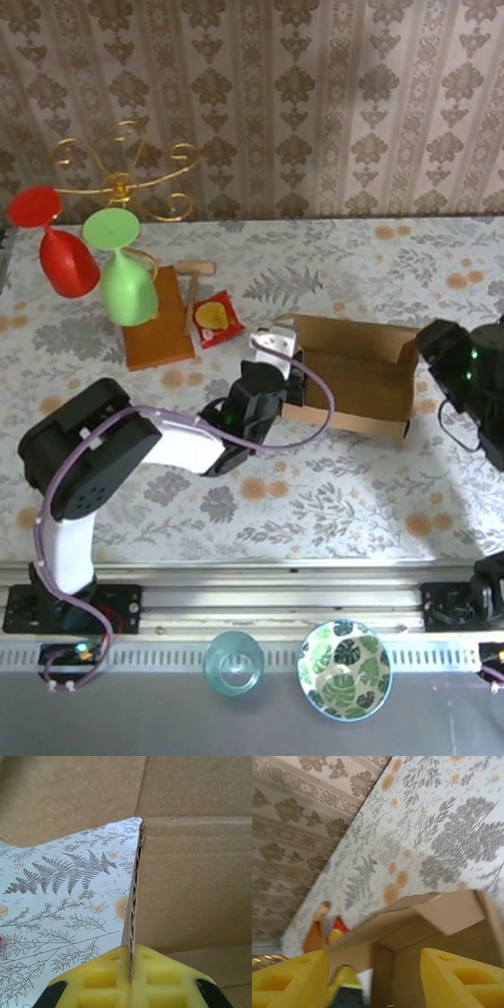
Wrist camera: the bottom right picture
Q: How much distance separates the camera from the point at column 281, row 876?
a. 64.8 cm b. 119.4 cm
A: a
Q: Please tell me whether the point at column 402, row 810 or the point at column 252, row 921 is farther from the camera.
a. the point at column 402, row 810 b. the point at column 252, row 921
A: b
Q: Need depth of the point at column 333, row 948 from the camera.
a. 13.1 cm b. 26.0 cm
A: b
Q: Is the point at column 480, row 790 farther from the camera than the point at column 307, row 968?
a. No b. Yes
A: b
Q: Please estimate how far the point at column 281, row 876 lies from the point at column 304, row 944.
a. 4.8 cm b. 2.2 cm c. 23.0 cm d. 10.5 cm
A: c
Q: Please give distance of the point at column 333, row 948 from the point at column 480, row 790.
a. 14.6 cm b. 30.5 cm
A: b
